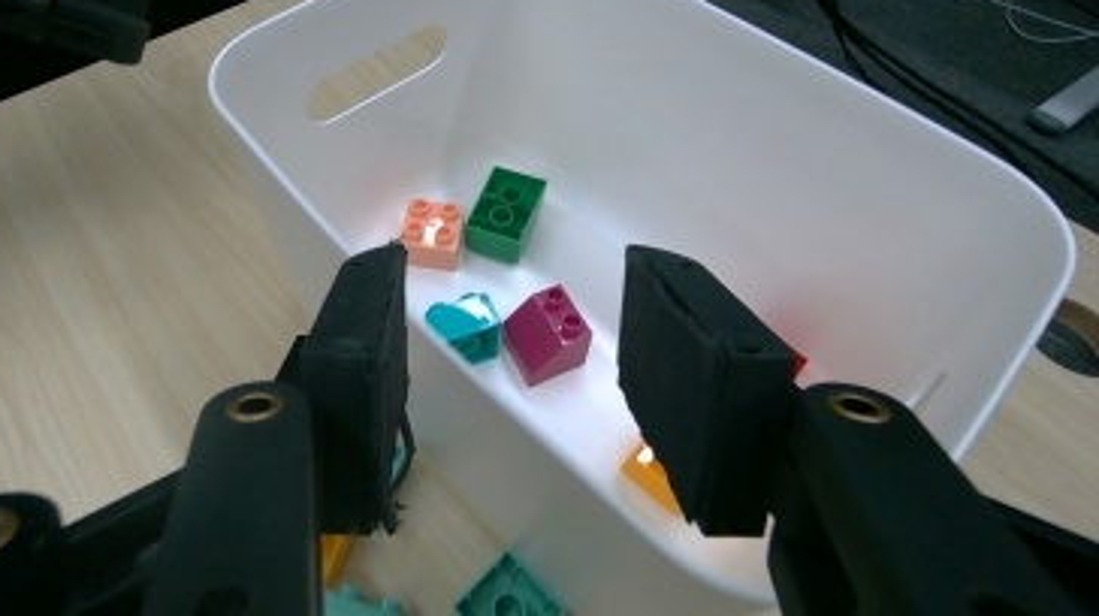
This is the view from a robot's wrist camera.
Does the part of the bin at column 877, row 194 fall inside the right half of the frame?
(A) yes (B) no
A
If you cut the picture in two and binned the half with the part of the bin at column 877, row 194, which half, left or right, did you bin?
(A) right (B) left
A
